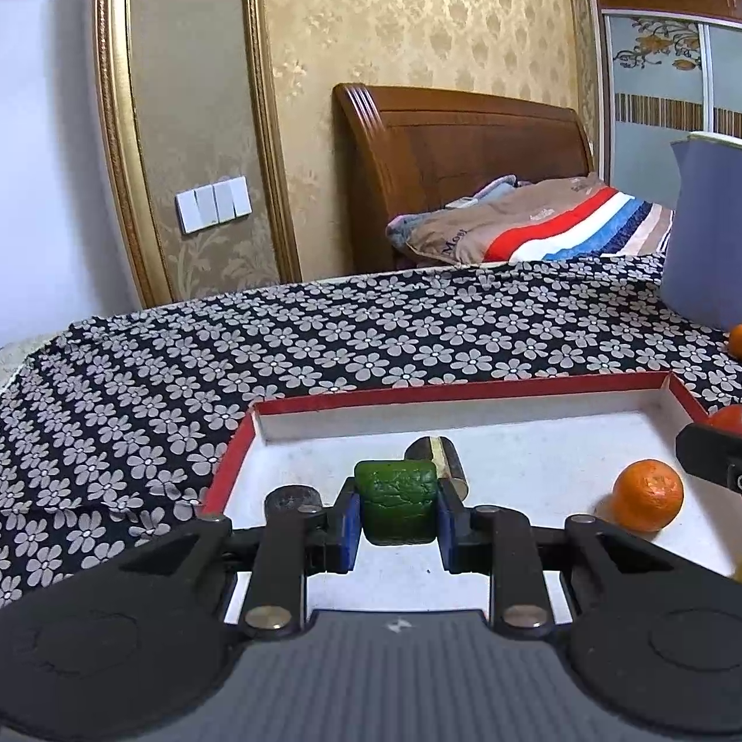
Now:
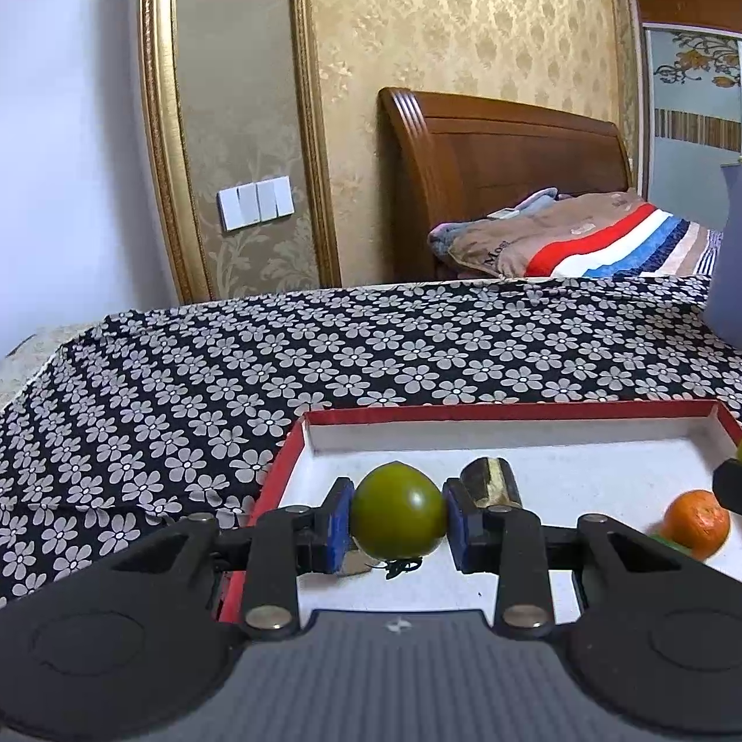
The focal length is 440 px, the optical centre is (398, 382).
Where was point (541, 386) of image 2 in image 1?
[491, 367]
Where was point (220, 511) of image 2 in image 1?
[178, 503]
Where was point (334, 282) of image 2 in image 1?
[294, 279]
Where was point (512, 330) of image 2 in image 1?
[463, 315]
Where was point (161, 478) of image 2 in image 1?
[124, 476]
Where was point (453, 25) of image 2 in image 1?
[407, 18]
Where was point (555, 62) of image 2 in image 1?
[512, 51]
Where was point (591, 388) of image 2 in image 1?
[541, 367]
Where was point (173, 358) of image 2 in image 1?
[134, 361]
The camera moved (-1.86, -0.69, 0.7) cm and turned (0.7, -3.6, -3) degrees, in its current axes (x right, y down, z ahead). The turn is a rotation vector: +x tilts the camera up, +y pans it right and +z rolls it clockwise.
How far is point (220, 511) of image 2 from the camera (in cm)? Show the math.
In image 1: (178, 503)
Lens distortion: too large to triangulate
Depth ~ 26.1 cm
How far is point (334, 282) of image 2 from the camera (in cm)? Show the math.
In image 1: (294, 279)
Lens distortion: small
Corrected for the turn = (294, 279) rotated by (-0.7, 3.6, 3) degrees = (328, 281)
Parallax in x = 328 - 334 = -6 px, too small to triangulate
Depth ~ 111.3 cm
